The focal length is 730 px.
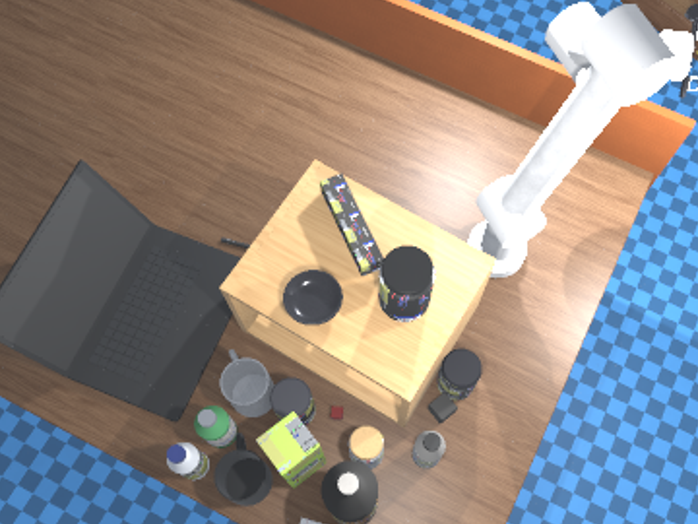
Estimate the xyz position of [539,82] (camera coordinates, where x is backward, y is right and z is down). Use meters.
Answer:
(-1.511, 0.397, -0.371)

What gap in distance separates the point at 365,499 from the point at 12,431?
4.494 ft

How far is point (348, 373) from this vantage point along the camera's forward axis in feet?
4.570

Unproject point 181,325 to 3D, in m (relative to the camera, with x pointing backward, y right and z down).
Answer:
(-1.446, -0.327, 0.125)

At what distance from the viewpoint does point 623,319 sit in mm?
2123

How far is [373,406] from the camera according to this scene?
136.6cm

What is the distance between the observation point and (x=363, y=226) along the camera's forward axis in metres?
1.240

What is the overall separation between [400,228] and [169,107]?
2.230 ft

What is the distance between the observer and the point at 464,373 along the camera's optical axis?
1.289 m

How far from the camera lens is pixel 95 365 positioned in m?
1.418

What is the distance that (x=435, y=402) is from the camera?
4.399 ft

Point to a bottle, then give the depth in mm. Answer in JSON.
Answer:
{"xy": [349, 493], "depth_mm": 1020}

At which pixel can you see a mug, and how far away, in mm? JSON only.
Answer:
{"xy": [243, 476], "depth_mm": 1333}

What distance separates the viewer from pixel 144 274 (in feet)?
4.889
